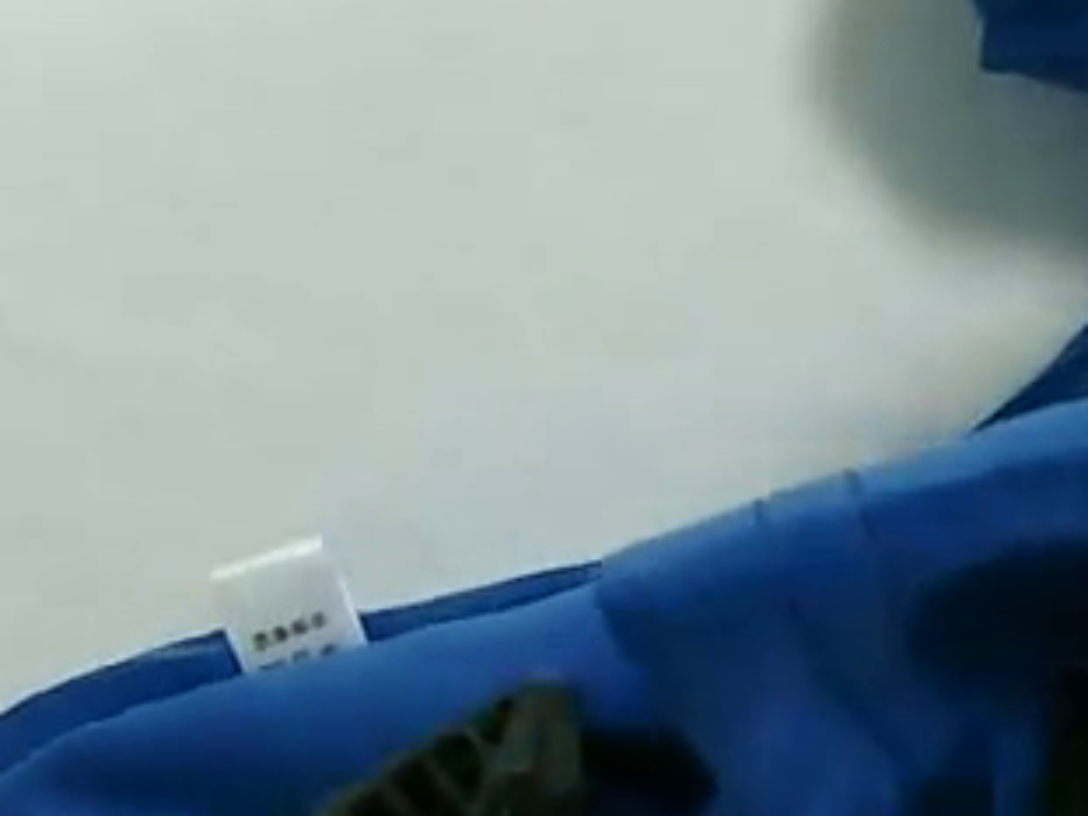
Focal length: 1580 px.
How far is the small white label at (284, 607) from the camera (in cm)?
20.1
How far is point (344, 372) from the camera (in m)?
0.208
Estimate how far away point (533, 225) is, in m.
0.210
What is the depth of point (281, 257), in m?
0.209
